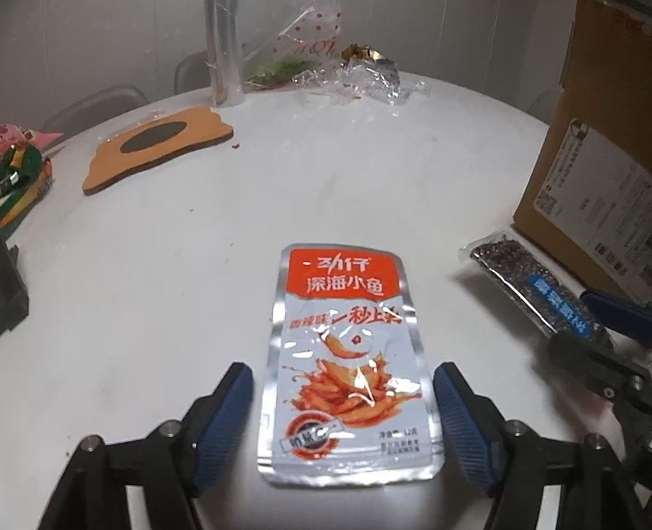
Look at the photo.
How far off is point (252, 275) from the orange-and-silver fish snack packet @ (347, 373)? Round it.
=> 8 centimeters.
